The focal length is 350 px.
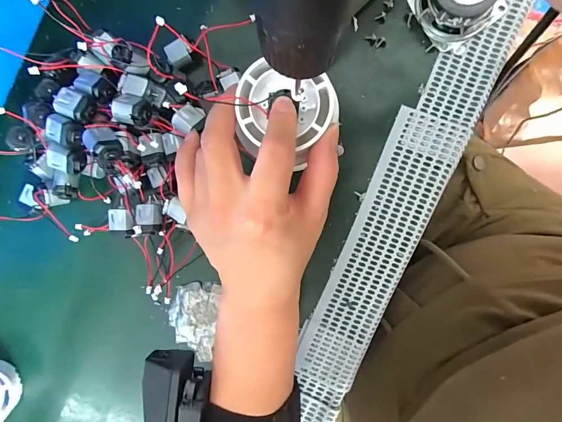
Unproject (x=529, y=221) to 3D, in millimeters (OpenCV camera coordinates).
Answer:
(245, 10, 342)

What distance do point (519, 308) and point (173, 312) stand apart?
274mm

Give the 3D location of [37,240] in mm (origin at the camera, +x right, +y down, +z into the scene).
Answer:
(-206, 25, 294)

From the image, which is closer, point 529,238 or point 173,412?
point 173,412

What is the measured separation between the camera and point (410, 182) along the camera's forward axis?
268mm

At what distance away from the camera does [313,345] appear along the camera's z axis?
284 millimetres

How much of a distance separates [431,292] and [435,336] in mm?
41

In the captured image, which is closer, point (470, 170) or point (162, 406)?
point (162, 406)

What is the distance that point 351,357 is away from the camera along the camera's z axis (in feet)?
0.92

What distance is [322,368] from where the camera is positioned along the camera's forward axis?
0.931ft

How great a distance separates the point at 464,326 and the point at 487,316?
0.059 feet

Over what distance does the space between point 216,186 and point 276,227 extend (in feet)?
0.13

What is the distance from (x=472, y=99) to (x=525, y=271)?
150 millimetres

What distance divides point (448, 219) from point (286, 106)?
9.89 inches

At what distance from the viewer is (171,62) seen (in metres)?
0.26

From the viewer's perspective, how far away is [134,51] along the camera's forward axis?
0.800 feet

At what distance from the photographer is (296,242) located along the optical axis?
193mm

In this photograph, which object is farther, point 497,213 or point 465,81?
point 497,213

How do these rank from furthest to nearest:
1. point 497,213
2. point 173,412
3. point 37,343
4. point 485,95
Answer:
point 497,213
point 37,343
point 485,95
point 173,412

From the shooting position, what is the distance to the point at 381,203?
10.69 inches

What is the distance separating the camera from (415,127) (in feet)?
0.86

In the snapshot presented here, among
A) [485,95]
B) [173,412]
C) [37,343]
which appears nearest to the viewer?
[173,412]

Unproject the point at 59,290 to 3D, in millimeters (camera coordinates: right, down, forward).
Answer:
(-195, 70, 307)
